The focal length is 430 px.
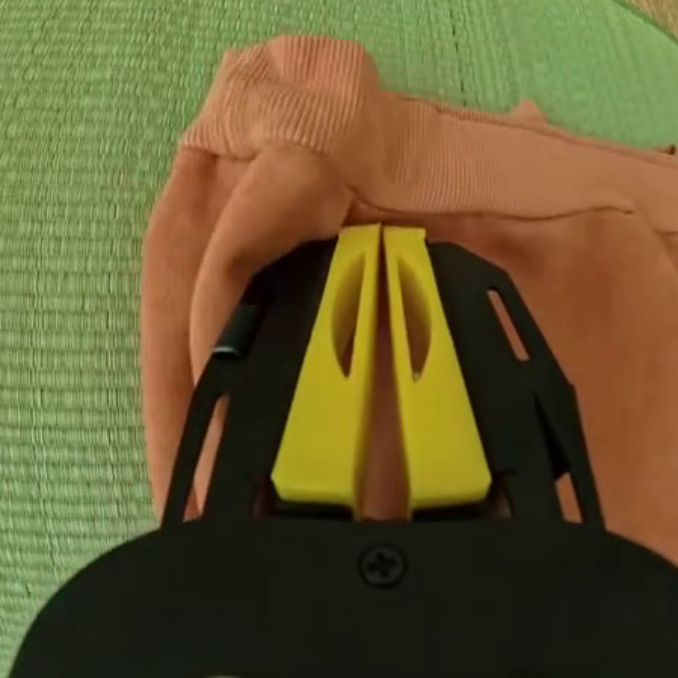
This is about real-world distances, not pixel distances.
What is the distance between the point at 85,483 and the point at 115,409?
0.120ft

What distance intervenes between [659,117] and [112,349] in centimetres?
51.9

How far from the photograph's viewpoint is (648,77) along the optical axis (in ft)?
1.066

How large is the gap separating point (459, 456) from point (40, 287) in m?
0.191

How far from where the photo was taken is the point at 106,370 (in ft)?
0.592

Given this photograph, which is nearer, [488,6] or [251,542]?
[251,542]

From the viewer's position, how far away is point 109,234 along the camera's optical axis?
18.2 centimetres

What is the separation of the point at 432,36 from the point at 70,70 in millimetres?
231

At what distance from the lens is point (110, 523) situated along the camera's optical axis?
0.171 m

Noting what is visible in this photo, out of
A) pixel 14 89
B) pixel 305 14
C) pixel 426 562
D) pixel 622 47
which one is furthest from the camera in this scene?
pixel 622 47

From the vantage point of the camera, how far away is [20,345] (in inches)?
6.49

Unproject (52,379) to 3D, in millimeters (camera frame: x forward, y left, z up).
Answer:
(169, 128, -24)

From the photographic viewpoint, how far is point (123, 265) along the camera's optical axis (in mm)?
185

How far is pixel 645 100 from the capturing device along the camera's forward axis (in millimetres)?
316

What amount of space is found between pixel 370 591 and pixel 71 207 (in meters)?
0.202

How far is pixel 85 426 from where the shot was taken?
0.172 metres

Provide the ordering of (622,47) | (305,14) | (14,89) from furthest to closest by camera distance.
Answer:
(622,47) > (305,14) > (14,89)

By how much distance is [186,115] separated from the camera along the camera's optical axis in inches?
7.37

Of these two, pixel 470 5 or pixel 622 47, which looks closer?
pixel 470 5

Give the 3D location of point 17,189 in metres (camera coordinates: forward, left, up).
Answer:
(0.165, 0.159, 0.062)

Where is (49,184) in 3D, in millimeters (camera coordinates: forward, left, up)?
(171, 143, 66)

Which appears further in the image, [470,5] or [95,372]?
[470,5]

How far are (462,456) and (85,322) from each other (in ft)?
0.575
